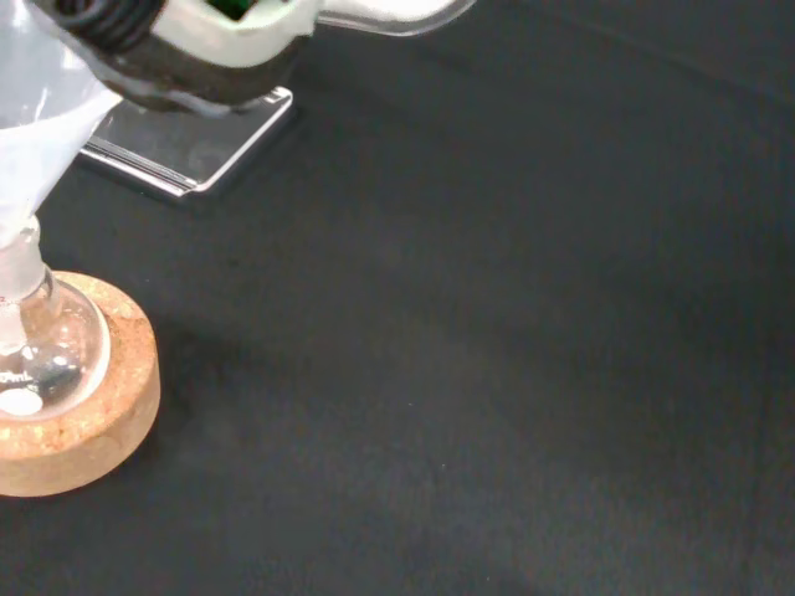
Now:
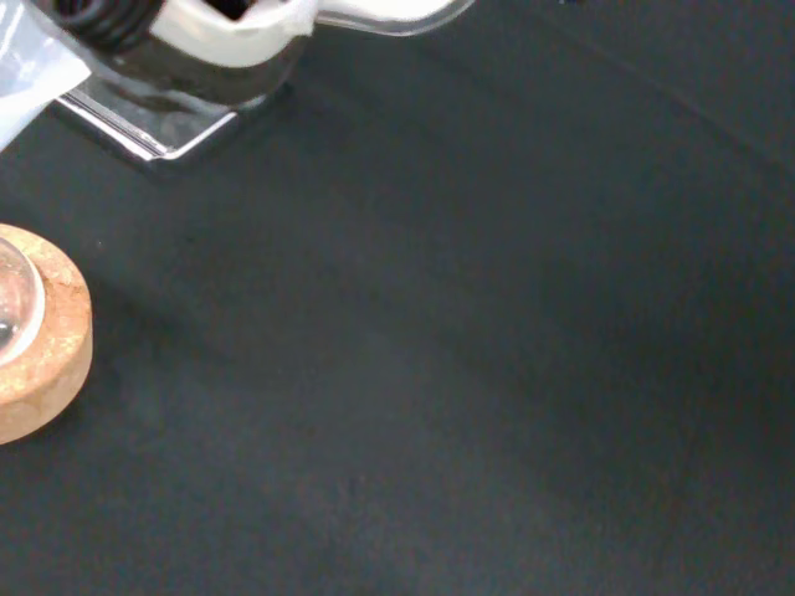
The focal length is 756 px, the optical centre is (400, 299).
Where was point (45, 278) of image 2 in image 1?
[106, 315]
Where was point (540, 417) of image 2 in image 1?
[607, 384]
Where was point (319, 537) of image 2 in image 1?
[411, 529]
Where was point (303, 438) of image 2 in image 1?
[377, 437]
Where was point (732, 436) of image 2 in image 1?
out of view
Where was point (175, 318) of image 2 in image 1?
[233, 339]
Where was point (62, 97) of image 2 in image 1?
[89, 148]
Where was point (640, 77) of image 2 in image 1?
[638, 46]
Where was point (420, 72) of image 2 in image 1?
[424, 74]
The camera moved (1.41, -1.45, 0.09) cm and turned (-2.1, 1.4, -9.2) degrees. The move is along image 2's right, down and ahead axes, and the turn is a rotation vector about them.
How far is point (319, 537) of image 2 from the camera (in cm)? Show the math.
Match in image 1: (411, 529)
Lens distortion: small
With the camera's turn undone = (411, 529) rotated by (2.1, -1.4, 9.2) degrees = (358, 497)
Shift in y = 497 - 537 = -40 px
Pixels from centre = 497 - 299 = 198 px
Depth = (focal length * move down - pixels from centre * move ahead) / shift = (756 * (-1.45) - 198 * 0.09) / (-40) = (-1096.2 - 17.82) / (-40) = -1114.02 / (-40) = 27.9 cm
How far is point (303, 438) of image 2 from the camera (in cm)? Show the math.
Match in image 1: (377, 437)
Lens distortion: small
With the camera's turn undone = (377, 437) rotated by (2.1, -1.4, 9.2) degrees = (339, 402)
Shift in x = 339 - 303 = 36 px
Pixels from centre = 339 - 400 = -61 px
Depth = (focal length * move right - pixels from centre * move ahead) / shift = (756 * 1.41 - (-61) * 0.09) / 36 = (1065.96 - (-5.49)) / 36 = 1071.45 / 36 = 29.8 cm
